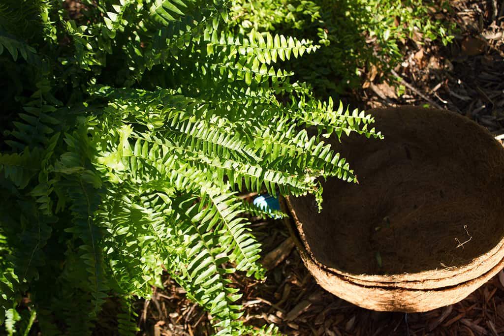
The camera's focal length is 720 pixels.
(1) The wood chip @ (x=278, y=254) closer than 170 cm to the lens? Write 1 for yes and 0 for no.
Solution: 1
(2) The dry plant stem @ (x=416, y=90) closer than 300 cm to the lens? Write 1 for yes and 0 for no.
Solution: 1
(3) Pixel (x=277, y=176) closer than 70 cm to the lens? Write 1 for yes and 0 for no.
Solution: 0
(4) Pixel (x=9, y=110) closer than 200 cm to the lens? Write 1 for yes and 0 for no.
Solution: 1
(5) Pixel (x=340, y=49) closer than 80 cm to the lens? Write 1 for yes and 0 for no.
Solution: 0
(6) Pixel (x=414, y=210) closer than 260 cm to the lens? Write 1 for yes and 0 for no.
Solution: 1
